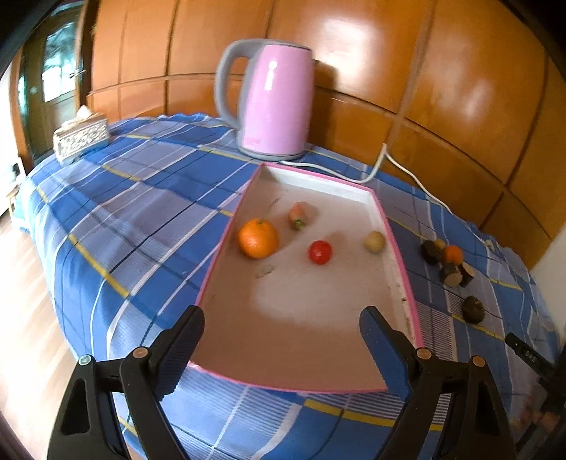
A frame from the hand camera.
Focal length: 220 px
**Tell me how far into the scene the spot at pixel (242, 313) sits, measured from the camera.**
170 millimeters

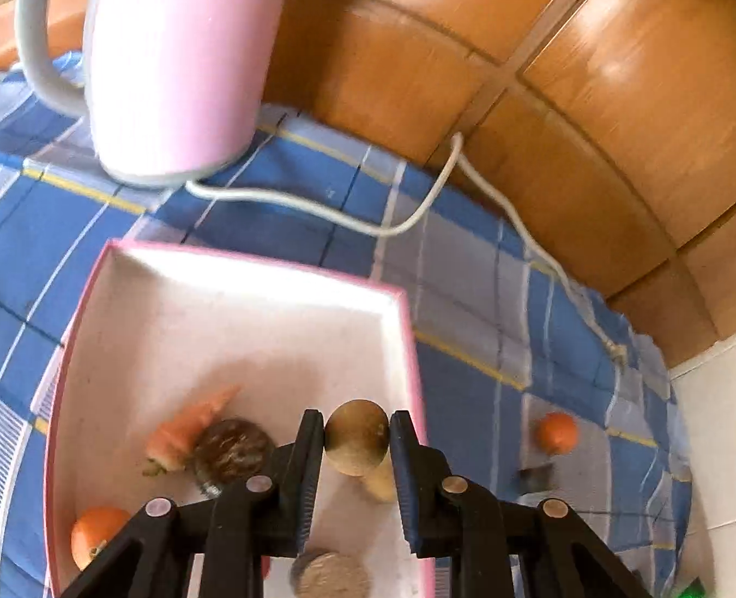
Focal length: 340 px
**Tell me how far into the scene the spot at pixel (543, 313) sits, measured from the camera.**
328 millimeters

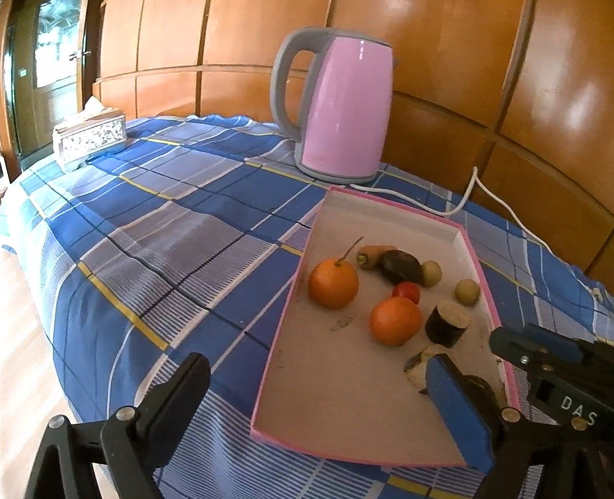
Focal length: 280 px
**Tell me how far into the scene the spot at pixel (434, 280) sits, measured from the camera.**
250 millimeters

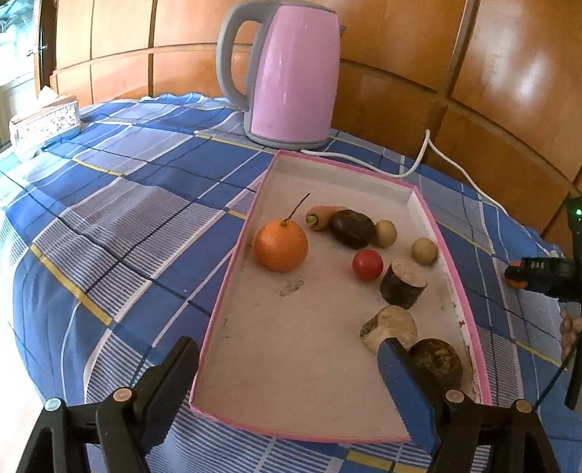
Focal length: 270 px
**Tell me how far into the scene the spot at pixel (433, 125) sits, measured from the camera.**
444 millimeters

